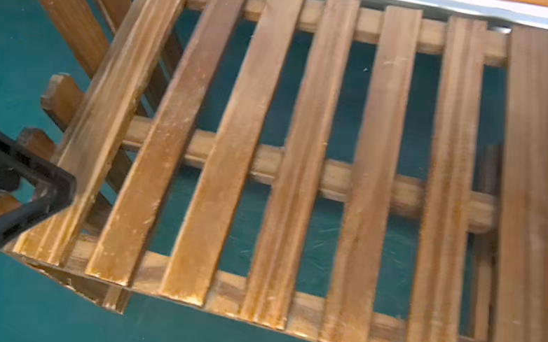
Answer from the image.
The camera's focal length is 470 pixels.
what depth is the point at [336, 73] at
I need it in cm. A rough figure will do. 29
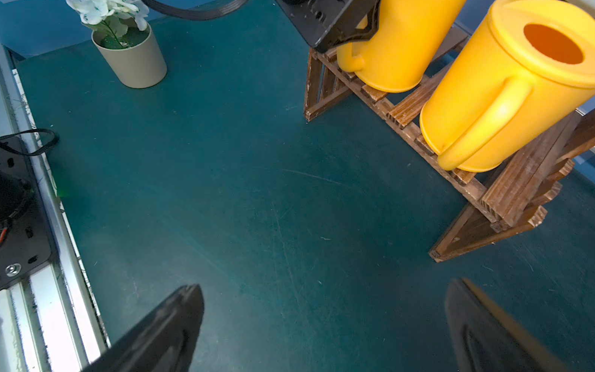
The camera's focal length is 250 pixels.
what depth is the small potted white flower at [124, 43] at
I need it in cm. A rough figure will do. 40
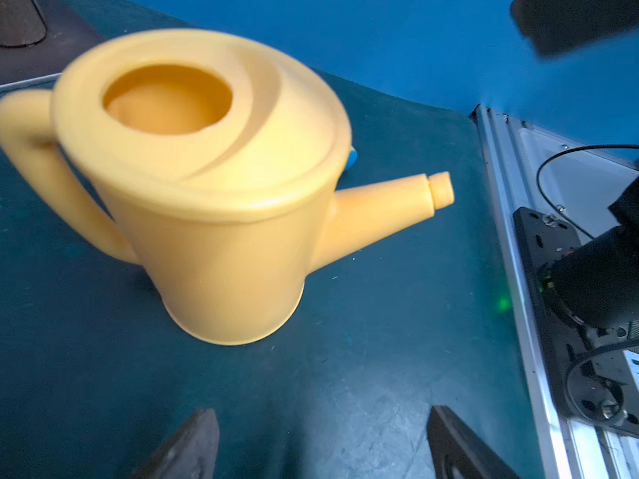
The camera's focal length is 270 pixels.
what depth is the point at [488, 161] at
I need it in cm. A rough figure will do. 35
